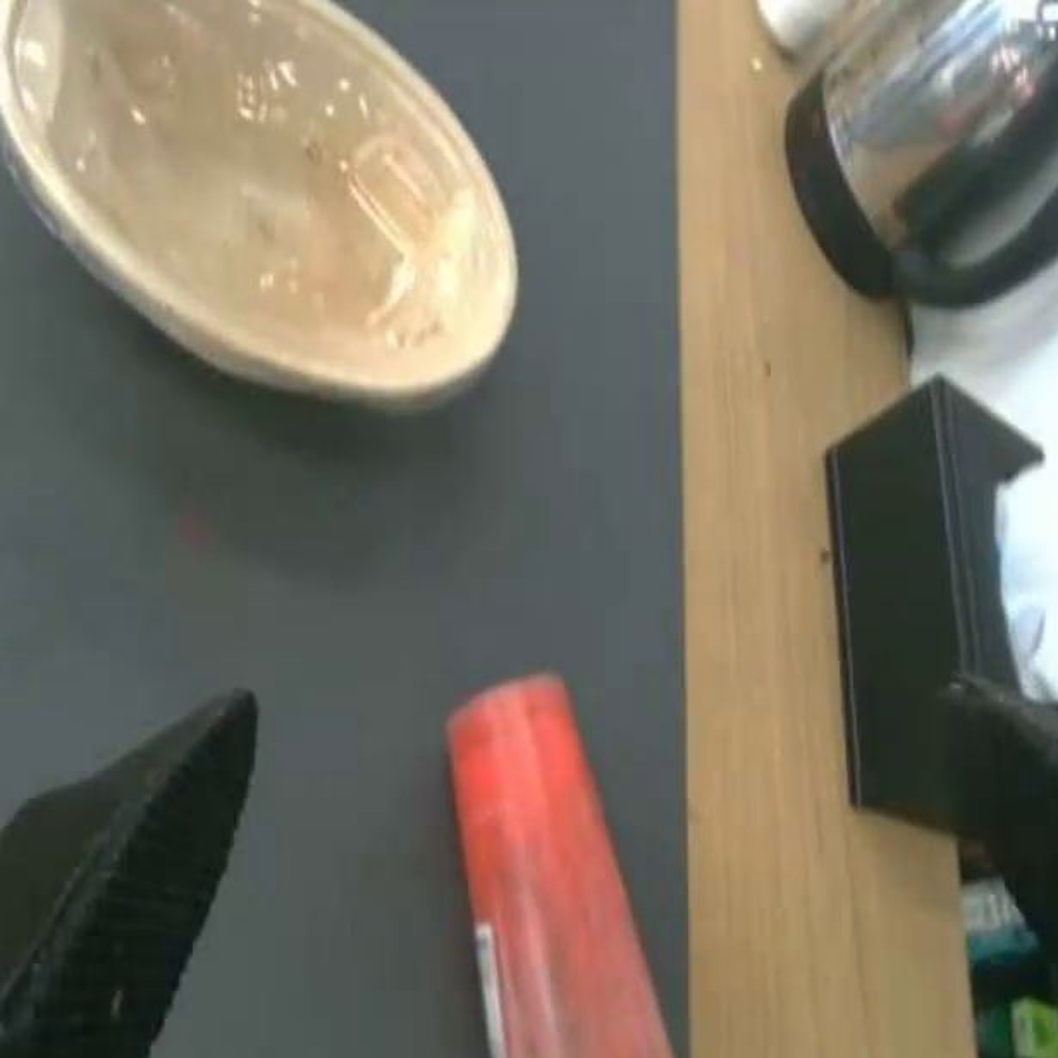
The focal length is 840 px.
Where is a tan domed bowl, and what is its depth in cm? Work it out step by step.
Position in the image: (245, 160)
Edges: (35, 204), (501, 204)
Size in the image = 501 - 35 = 466 px
Actual size: about 19.7 cm
Depth = focal length * actual size / size in the image = 840 * 19.7 / 466 = 35.5 cm
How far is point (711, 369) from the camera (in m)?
0.564
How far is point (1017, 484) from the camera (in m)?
0.541
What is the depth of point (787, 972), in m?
0.484
